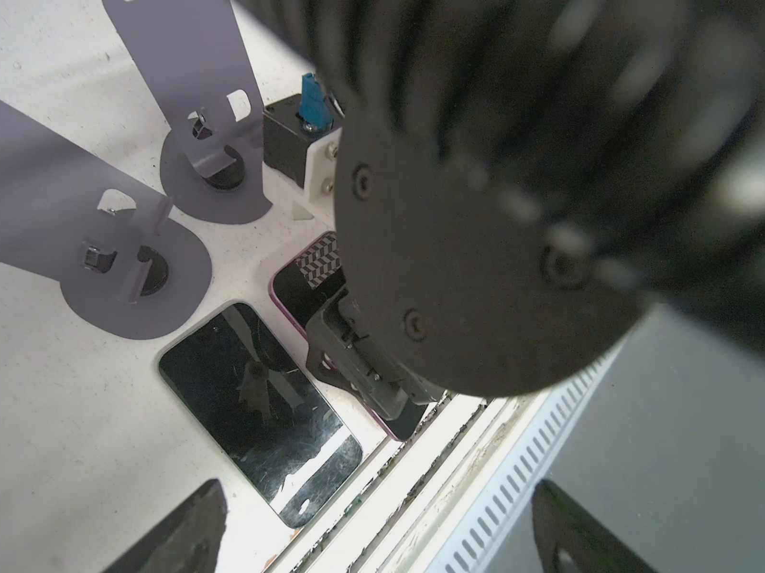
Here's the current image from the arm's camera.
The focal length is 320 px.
**Which edge of the photo, right or left, is the black phone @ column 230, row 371 farther from?**
right

**With respect to the black phone, does a rightward slide of the gripper in the camera image move it away from it or toward it?**
away from it

